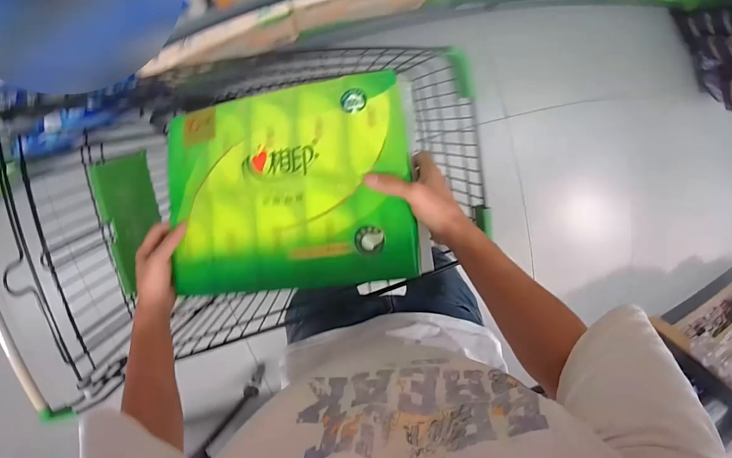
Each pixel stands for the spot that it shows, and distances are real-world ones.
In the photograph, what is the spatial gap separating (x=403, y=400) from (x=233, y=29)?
852mm

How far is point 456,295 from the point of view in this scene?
70.2 centimetres

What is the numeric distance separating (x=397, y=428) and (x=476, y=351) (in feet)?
1.137

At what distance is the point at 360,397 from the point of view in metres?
0.302

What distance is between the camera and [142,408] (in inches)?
13.74

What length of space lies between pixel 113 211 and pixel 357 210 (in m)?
0.463

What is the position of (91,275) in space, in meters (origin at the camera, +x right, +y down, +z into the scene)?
(-0.463, 0.072, 0.531)

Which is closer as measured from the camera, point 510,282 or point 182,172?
point 510,282

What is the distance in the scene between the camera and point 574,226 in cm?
144.5

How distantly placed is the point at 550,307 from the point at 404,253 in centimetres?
17.9

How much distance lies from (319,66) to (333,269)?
92.9 cm

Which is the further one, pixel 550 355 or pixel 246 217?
pixel 246 217

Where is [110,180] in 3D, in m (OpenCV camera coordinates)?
(-0.457, -0.096, 0.585)

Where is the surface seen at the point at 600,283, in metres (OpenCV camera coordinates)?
(1.075, 0.226, 1.519)

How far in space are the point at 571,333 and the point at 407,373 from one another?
0.616ft

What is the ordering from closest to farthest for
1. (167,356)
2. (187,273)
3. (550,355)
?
(550,355) → (167,356) → (187,273)

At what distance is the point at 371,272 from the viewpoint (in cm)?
45.5

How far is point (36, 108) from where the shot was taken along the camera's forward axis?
0.637 meters

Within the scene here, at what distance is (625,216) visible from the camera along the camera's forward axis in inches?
57.04

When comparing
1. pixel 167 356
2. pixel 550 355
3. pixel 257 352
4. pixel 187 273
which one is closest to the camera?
pixel 550 355

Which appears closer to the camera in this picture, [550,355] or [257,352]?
[550,355]

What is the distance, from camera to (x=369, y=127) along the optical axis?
0.462 m

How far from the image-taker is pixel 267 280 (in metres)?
0.464
